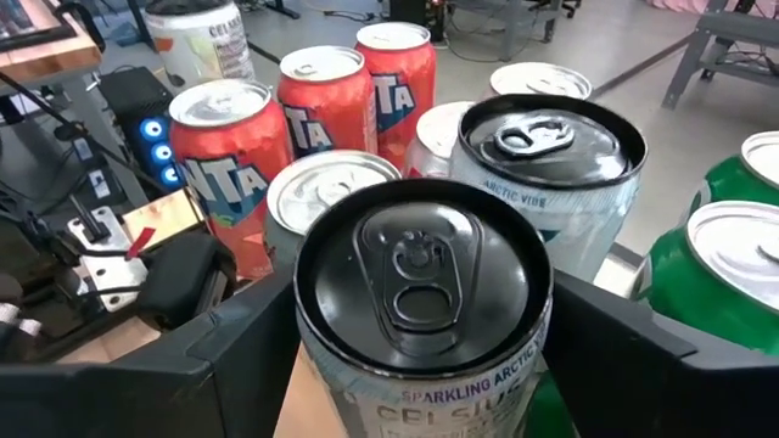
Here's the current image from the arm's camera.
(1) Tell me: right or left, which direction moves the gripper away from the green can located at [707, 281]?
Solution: Left.
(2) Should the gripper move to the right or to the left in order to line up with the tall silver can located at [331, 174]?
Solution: Left.
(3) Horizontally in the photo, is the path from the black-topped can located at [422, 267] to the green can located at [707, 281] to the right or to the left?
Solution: Right.
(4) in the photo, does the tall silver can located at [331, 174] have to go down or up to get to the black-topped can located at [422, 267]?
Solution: Down.
